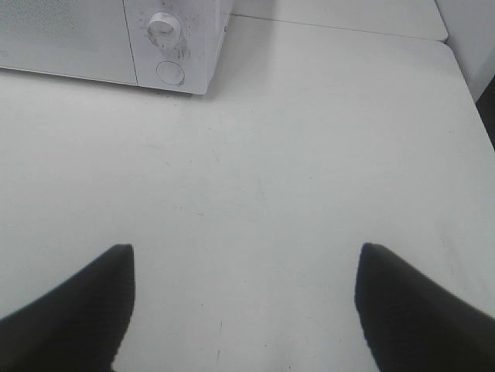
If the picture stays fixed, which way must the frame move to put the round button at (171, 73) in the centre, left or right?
Left

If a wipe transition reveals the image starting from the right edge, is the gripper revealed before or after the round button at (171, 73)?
Before

